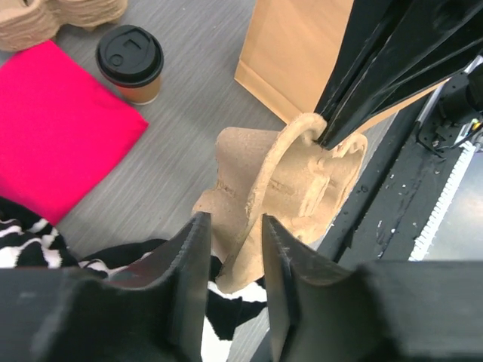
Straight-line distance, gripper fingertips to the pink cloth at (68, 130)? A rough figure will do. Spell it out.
Thirty-nine centimetres.

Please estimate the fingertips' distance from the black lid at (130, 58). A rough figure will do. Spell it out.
Thirty-three centimetres.

